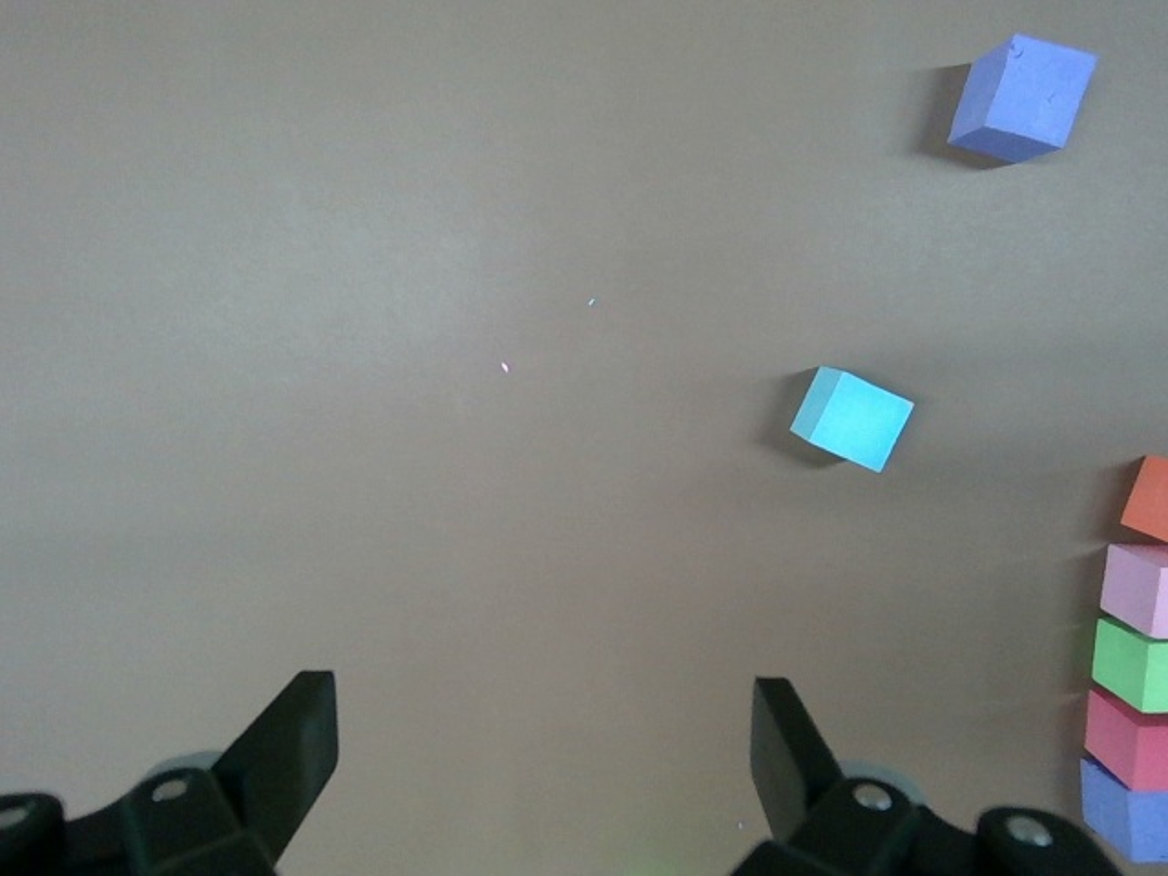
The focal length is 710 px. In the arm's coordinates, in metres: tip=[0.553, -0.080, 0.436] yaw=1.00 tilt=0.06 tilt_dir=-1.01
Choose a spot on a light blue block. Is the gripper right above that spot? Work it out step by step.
Light blue block: pixel (849, 418)
Going straight down, the gripper lands at: (592, 443)
Error right in the image ≈ 0.196 m
Error up in the image ≈ 0.022 m
Image right, in the arm's axes = (cos(yaw), sin(yaw)) = (cos(1.00), sin(1.00)) = (0.540, 0.841)
Image up, in the arm's axes = (-sin(yaw), cos(yaw)) = (-0.841, 0.540)
Move = error right * image right + error up * image up = 0.196 * (0.540, 0.841) + 0.022 * (-0.841, 0.540) = (0.087, 0.177) m
New position = tip + move = (0.553, -0.080) + (0.087, 0.177) = (0.640, 0.097) m
Length of the move = sqrt(0.087^2 + 0.177^2) = 0.197 m
Lined up (within 0.02 m)? 0.197 >= 0.02, so no
